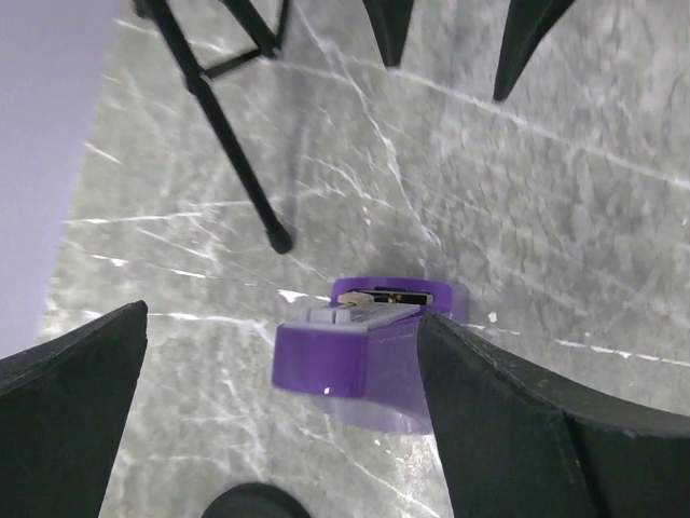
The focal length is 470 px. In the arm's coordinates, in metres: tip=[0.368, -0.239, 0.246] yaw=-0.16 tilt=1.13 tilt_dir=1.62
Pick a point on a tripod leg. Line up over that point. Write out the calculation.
Tripod leg: pixel (168, 27)
Spot straight below the gripper: (315, 323)
Error right in the picture ~ -0.104 m
Error up in the picture ~ 0.178 m
Picture right, in the arm's axes = (cos(yaw), sin(yaw)) = (cos(-0.16), sin(-0.16)) = (0.987, -0.159)
Picture up, in the arm's axes = (-sin(yaw), cos(yaw)) = (0.159, 0.987)
Move = error right * picture right + error up * picture up = -0.104 * (0.987, -0.159) + 0.178 * (0.159, 0.987) = (-0.074, 0.192) m
Goal = tip + move = (0.368, -0.239) + (-0.074, 0.192) = (0.294, -0.047) m
Distance to move = sqrt((-0.074)**2 + 0.192**2) = 0.206 m
Already lined up (within 0.02 m)? 0.206 >= 0.02, so no
